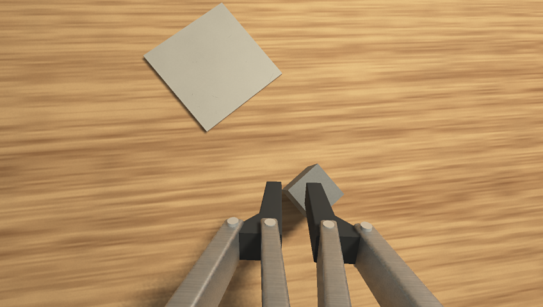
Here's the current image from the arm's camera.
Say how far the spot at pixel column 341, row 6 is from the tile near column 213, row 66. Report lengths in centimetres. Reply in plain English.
Straight line: 11.2 cm.
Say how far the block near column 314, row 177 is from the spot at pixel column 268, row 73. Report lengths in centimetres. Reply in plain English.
Straight line: 8.3 cm.
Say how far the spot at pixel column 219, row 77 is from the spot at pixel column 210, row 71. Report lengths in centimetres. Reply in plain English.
Straight line: 0.7 cm.
